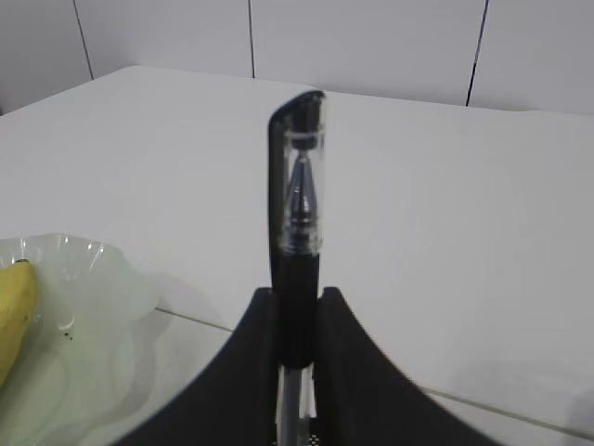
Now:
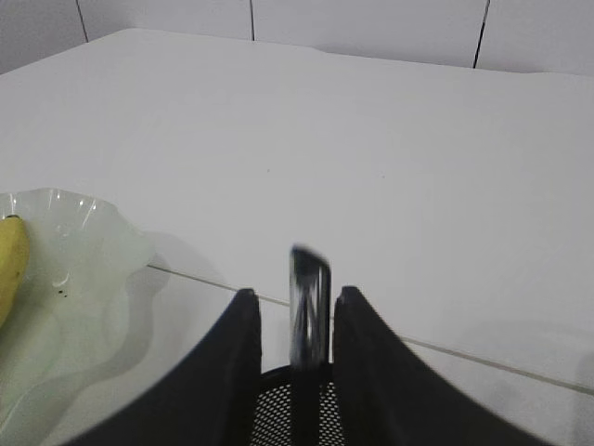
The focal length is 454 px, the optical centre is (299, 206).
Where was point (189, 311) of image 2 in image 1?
[192, 354]
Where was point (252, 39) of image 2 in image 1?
[253, 76]
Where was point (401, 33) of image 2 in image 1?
[396, 73]
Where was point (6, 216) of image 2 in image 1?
[16, 260]
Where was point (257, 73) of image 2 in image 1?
[257, 111]
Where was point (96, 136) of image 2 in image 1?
[101, 174]
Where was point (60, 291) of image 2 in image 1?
[66, 333]
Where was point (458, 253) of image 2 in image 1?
[453, 294]
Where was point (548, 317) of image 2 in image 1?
[540, 359]
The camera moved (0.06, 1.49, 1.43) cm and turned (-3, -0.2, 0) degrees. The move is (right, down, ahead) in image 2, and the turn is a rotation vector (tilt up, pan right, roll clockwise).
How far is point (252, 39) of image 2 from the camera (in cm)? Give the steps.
In image 1: (253, 76)
Lens distortion: small
With the camera's turn undone = (253, 76) rotated by (3, 0.2, 0) degrees = (254, 50)
Disparity in y = 50 − 39 = 11 px
Pixels from centre = 50 − 206 = -156 px
Depth = (focal length × move down − pixels from centre × move ahead) / disparity = (454 × 1.49 − (-156) × 1.43) / 11 = (676.46 − (-223.08)) / 11 = 899.54 / 11 = 81.8 cm
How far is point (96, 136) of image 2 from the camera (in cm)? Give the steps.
In image 1: (101, 174)
Lens distortion: small
With the camera's turn undone = (101, 174) rotated by (3, 0.2, 0) degrees = (102, 150)
Disparity in y = 150 − 136 = 14 px
Pixels from centre = 150 − 206 = -56 px
Depth = (focal length × move down − pixels from centre × move ahead) / disparity = (454 × 1.49 − (-56) × 1.43) / 14 = (676.46 − (-80.08)) / 14 = 756.54 / 14 = 54.0 cm
